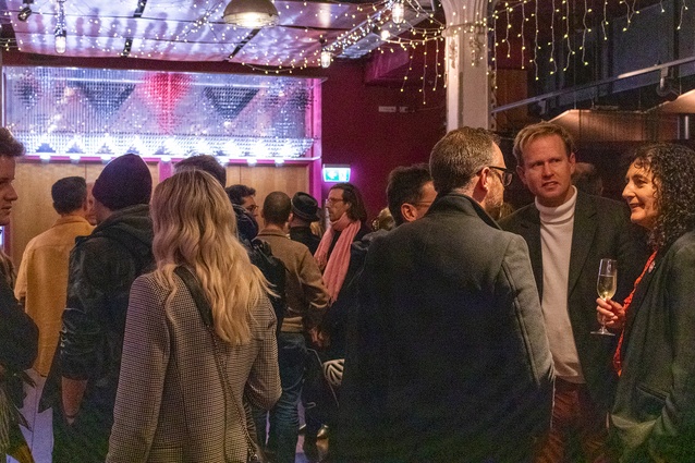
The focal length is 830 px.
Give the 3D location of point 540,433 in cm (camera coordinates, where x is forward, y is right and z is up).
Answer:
(221, 52, -54)

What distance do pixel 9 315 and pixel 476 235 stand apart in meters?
1.45

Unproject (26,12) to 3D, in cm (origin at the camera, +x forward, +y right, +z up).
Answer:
(848, -329, 225)

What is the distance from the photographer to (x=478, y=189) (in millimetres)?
2352

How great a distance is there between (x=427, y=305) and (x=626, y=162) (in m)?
1.29

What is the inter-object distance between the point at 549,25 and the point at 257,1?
6489 millimetres

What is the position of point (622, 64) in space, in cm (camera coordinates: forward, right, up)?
(1155, 384, 233)

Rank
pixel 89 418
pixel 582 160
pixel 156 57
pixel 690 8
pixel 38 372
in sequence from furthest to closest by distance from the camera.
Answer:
pixel 156 57
pixel 690 8
pixel 582 160
pixel 38 372
pixel 89 418

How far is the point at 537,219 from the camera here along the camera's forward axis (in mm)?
3295

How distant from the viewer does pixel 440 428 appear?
2.26 metres

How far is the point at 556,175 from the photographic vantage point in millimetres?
3193

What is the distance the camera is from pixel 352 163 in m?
13.3

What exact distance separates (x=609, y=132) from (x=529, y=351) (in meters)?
7.03

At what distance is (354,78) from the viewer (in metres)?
13.2

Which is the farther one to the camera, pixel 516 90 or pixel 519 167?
pixel 516 90

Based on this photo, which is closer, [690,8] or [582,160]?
[582,160]

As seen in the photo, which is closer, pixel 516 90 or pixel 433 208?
pixel 433 208

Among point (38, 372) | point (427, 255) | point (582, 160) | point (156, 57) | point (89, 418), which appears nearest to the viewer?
point (427, 255)

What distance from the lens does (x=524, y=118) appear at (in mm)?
12227

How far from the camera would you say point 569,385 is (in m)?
3.10

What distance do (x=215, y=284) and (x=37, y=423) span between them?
465 cm

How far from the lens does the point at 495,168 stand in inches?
93.0

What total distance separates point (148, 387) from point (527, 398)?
1.02 m
